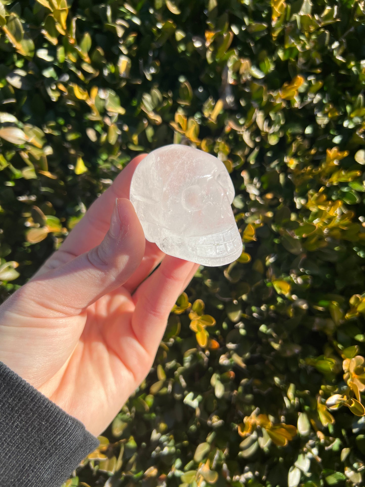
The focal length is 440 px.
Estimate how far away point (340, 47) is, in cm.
20.6
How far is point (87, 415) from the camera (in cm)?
19.7
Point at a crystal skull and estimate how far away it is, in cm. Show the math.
Location: (187, 204)
Opposite edges: (152, 152), (225, 264)
Apparent size = √((225 - 152)² + (264 - 152)²) = 134 px
Actual size ≈ 5.6 cm
Distance from the camera = focal length · actual size / apparent size = 440 · 5.6 / 134 = 18.4 cm
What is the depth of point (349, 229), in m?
0.198
